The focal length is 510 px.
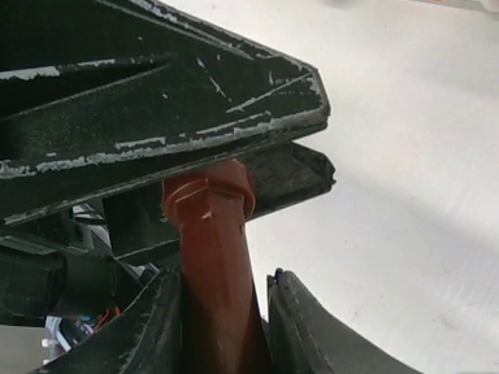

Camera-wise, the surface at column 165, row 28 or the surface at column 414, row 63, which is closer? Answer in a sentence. In this photo, of the surface at column 165, row 28 and the surface at column 414, row 63, the one closer to the camera is the surface at column 165, row 28.
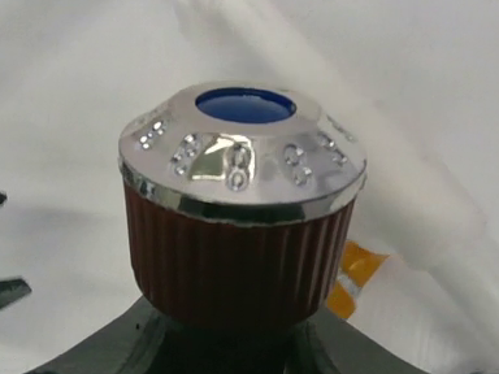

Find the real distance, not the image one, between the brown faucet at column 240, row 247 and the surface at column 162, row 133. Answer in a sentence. The 3D distance between the brown faucet at column 240, row 247 and the surface at column 162, row 133 comes to 0.024 m.
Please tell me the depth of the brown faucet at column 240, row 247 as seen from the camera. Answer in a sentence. The distance between the lens and the brown faucet at column 240, row 247 is 0.081 m.
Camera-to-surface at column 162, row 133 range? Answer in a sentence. By my estimate, the surface at column 162, row 133 is 0.088 m from the camera.
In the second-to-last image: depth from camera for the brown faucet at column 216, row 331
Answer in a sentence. In camera coordinates, the brown faucet at column 216, row 331 has a depth of 0.114 m.
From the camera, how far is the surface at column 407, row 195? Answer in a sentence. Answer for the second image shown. Looking through the camera, the surface at column 407, row 195 is about 0.182 m away.
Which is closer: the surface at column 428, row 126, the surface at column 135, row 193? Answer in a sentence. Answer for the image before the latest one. Looking at the surface at column 428, row 126 and the surface at column 135, row 193, the camera sits closer to the surface at column 135, row 193.
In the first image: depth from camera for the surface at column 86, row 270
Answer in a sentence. The surface at column 86, row 270 sits 0.451 m from the camera.
